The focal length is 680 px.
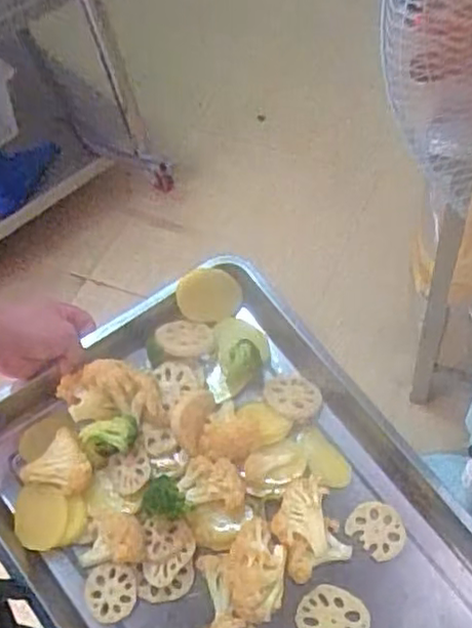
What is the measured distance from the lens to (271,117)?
1.27 m

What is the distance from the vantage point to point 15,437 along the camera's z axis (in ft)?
2.35

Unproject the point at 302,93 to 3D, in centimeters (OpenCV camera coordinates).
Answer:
(11.2, -35.8, 116.7)

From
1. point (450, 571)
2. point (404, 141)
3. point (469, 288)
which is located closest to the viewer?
point (450, 571)

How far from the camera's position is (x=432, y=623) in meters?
0.62

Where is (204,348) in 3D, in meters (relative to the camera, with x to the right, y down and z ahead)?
(-0.033, 0.039, 0.738)

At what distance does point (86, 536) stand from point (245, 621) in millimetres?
179

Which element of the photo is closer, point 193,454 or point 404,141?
point 193,454

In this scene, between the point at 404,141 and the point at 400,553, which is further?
the point at 404,141

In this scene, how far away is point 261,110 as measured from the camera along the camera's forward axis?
126.5 centimetres

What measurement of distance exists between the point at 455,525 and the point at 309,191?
0.82m

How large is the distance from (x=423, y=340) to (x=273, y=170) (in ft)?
1.47

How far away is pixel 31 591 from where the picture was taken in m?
0.60

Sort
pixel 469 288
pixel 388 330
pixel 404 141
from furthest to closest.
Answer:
pixel 388 330 → pixel 469 288 → pixel 404 141

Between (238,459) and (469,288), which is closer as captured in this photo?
(238,459)

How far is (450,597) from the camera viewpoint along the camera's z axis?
0.63 meters

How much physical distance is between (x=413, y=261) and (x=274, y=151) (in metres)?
0.36

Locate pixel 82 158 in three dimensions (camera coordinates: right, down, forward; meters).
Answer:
(-0.332, -0.334, 1.583)

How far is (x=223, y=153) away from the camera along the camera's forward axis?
1.41 m

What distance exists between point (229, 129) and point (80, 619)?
3.198 feet

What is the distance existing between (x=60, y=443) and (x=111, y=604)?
0.17 metres

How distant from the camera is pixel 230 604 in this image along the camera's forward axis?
2.064ft

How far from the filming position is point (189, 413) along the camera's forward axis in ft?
2.19
